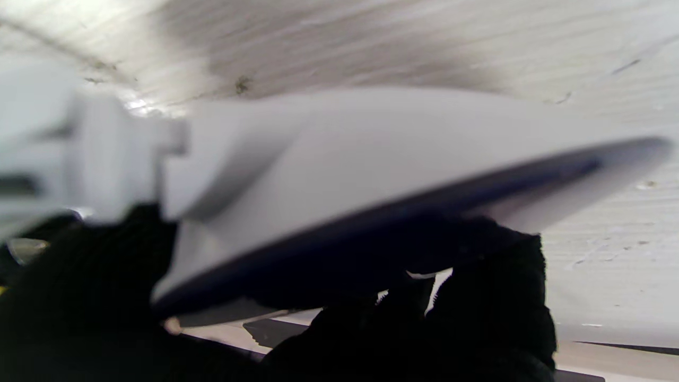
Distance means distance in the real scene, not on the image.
<question>Please estimate how far the spot at (x=102, y=74) lies from the spot at (x=146, y=20).</question>
<answer>3.7 centimetres</answer>
<question>From this vantage point, how far off is the spot at (x=146, y=20)?</question>
<answer>8.9 centimetres</answer>
<question>Please report the distance between the lens and the spot at (x=343, y=60).</question>
<answer>9.1 centimetres</answer>
